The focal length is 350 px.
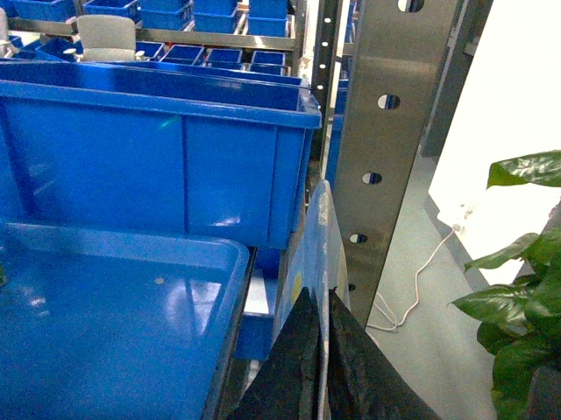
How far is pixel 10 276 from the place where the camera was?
1.190ft

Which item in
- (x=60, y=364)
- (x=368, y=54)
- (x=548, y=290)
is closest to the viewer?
(x=368, y=54)

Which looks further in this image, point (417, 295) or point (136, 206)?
point (417, 295)

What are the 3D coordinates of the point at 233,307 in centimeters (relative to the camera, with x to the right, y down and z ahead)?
(-4.9, 8.4, 32.2)

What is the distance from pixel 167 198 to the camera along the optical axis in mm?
402

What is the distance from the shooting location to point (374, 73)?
19.2cm

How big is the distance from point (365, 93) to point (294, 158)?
18.8cm

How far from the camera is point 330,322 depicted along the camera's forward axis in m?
0.082

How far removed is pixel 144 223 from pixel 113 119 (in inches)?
4.85

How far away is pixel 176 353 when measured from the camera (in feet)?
0.985

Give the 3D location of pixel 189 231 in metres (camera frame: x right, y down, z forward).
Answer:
(-0.116, 0.018, 0.420)

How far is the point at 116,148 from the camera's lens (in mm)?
376

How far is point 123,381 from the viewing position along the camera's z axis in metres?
0.271

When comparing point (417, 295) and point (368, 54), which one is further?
point (417, 295)

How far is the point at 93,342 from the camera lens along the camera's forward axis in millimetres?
301

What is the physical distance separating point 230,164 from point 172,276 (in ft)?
0.457
